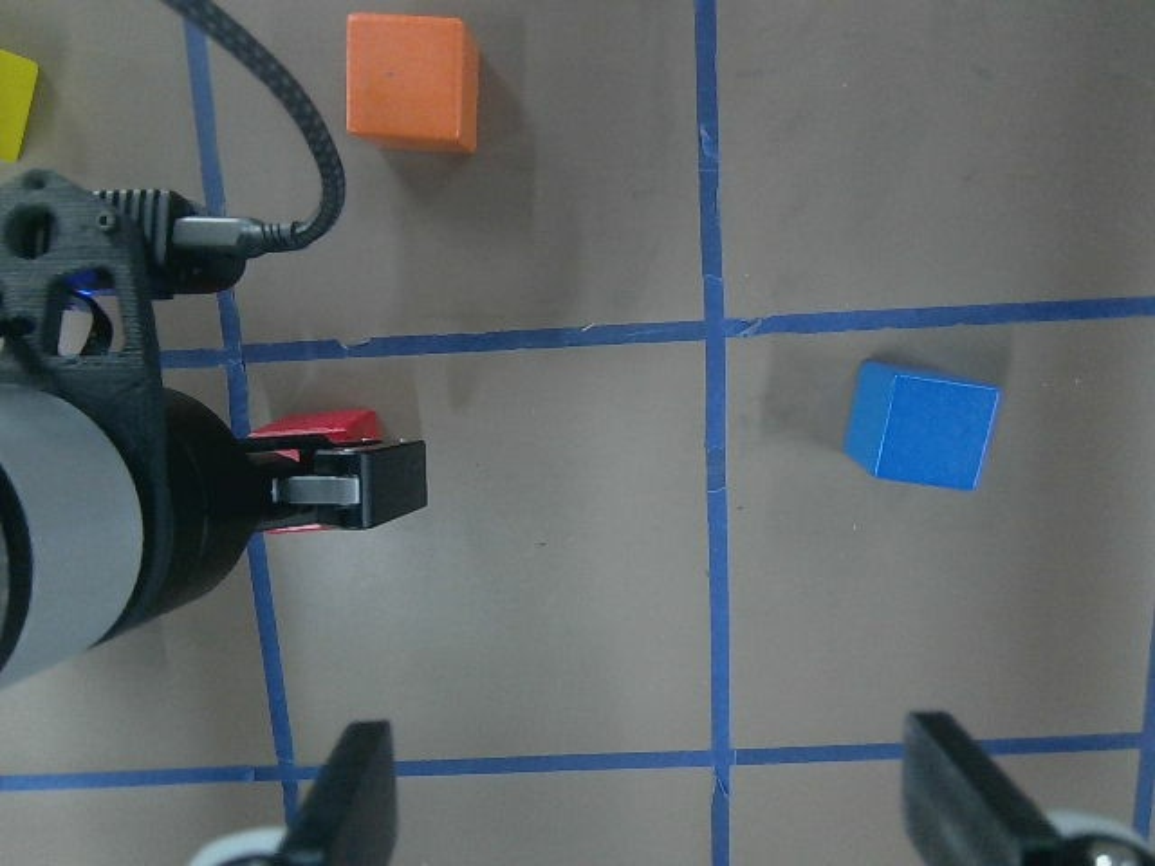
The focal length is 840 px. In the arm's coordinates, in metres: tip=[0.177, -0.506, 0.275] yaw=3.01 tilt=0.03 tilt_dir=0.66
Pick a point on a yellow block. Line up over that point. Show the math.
Yellow block: pixel (18, 71)
Where the gripper would land: (617, 471)
Error right in the picture ≈ -0.277 m
Error up in the picture ≈ 0.202 m
Picture right, in the arm's axes = (cos(yaw), sin(yaw)) = (cos(3.01), sin(3.01)) = (-0.991, 0.131)
Picture up, in the arm's axes = (-sin(yaw), cos(yaw)) = (-0.131, -0.991)
Move = error right × picture right + error up × picture up = -0.277 × (-0.991, 0.131) + 0.202 × (-0.131, -0.991) = (0.248, -0.236) m
New position = tip + move = (0.177, -0.506) + (0.248, -0.236) = (0.425, -0.742) m
Distance to move = √(0.248² + (-0.236)²) = 0.342 m
Already lined up (within 0.02 m)? 0.342 ≥ 0.02, so no
